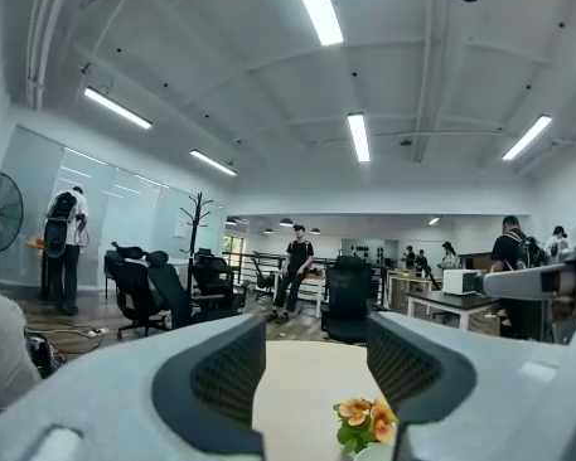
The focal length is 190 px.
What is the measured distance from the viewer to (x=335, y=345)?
76.4 centimetres

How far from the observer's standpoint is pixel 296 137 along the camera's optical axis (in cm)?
387.9

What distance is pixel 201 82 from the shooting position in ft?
8.676

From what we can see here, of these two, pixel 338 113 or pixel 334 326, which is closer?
pixel 334 326

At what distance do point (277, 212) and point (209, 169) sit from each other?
226.5cm

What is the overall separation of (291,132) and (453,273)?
12.276ft

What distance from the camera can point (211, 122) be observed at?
3.736 meters

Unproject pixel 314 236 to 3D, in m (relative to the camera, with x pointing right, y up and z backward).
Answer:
(0.768, -0.169, -5.530)

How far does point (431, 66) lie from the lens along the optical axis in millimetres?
1518

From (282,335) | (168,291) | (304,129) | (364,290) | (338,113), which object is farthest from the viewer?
(304,129)

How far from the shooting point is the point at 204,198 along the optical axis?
502.4cm

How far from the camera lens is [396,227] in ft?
15.039

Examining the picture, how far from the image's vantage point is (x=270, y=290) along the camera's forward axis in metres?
4.499

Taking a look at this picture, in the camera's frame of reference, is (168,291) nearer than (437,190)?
Yes

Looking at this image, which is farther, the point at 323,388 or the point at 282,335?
the point at 282,335

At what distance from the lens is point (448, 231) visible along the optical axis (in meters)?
4.013

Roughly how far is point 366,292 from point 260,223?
4397mm

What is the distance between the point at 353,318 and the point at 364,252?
3272 millimetres

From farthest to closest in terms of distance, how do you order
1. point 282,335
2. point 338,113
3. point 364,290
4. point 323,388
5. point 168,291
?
point 338,113, point 282,335, point 364,290, point 168,291, point 323,388

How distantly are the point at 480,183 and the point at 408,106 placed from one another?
2508 millimetres

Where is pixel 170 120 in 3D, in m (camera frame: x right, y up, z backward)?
(-2.529, 2.254, -3.437)

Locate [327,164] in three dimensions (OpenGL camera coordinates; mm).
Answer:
(958, 1682, -4567)

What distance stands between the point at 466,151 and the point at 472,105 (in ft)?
4.739
